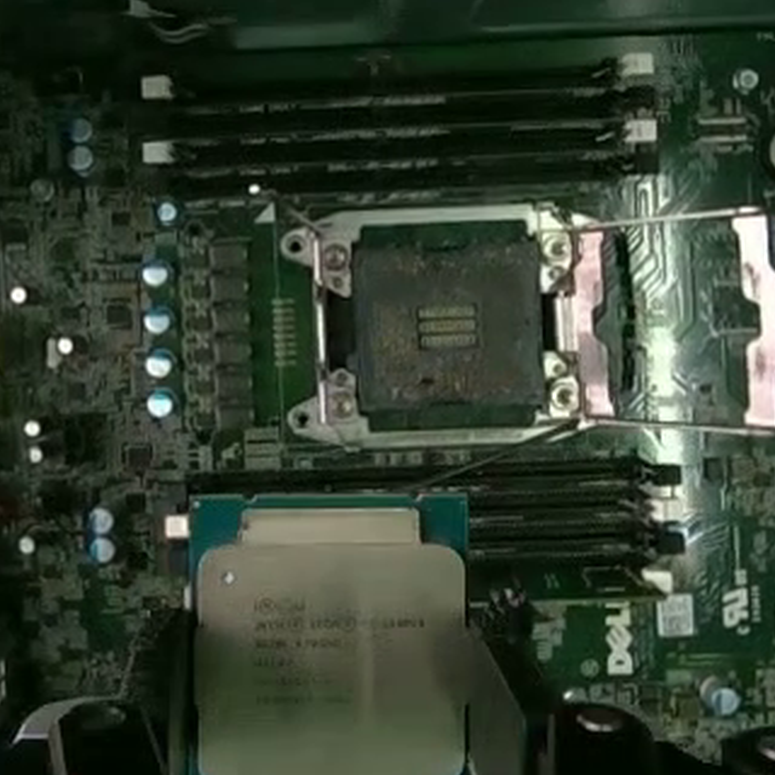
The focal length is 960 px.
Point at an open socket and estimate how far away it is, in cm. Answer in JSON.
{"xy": [439, 318], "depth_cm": 30.6}
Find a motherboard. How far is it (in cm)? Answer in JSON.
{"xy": [107, 405], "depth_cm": 31.2}
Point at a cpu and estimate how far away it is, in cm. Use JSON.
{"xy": [328, 662], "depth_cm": 15.1}
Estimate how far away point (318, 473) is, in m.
0.307
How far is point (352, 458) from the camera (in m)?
0.308
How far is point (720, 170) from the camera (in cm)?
30.7
